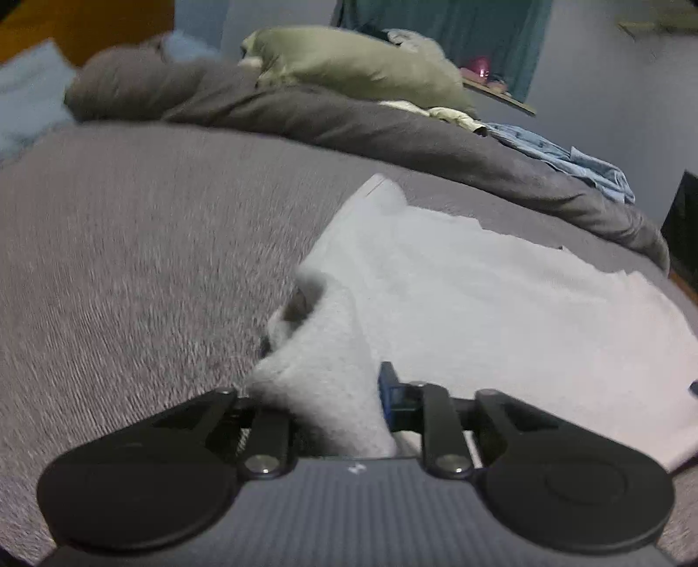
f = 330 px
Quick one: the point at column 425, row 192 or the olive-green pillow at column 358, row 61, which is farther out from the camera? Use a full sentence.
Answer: Of the olive-green pillow at column 358, row 61 and the point at column 425, row 192, the camera is farther from the olive-green pillow at column 358, row 61.
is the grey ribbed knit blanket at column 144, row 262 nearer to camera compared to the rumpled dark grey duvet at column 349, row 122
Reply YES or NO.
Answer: YES.
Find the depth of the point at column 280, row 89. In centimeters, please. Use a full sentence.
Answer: The camera sees the point at column 280, row 89 at a depth of 66.5 cm.
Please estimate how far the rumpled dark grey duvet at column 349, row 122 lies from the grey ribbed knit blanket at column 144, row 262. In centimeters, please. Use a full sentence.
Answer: The straight-line distance between the rumpled dark grey duvet at column 349, row 122 and the grey ribbed knit blanket at column 144, row 262 is 57.6 cm.
